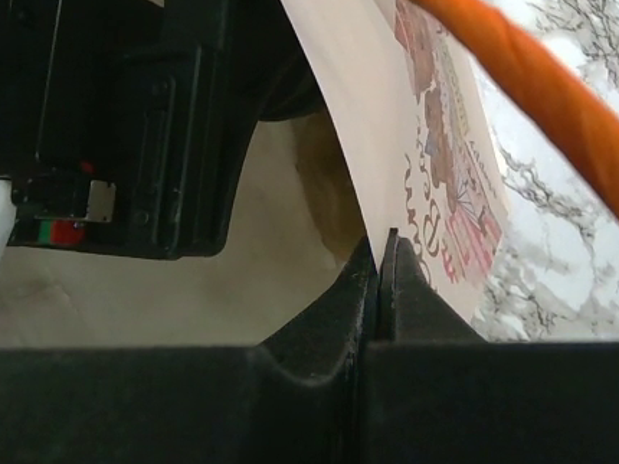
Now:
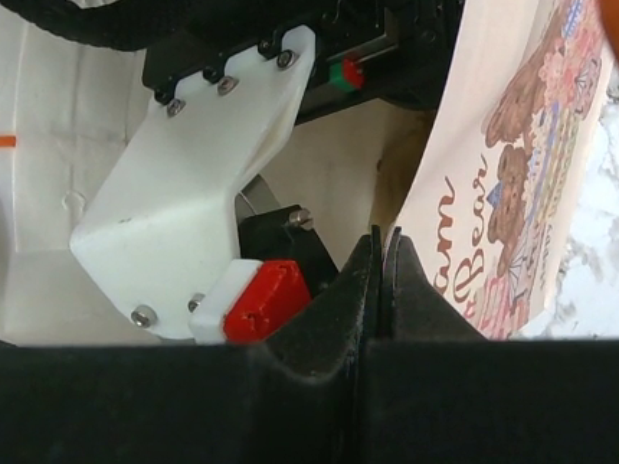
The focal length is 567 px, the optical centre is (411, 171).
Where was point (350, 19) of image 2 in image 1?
moved
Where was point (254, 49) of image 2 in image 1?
moved
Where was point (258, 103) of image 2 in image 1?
moved
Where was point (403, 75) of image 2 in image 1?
moved
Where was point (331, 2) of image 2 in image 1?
moved
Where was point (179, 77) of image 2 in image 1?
moved
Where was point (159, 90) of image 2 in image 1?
moved
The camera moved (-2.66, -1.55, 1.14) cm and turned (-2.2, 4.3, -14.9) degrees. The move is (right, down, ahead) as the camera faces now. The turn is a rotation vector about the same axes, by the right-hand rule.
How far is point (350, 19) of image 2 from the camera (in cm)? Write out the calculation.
Same point in image 1: it moved, so can't triangulate
Depth by eye ~ 13.6 cm
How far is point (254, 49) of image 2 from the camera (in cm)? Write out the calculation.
Same point in image 1: it moved, so can't triangulate
Depth by eye ~ 14.8 cm
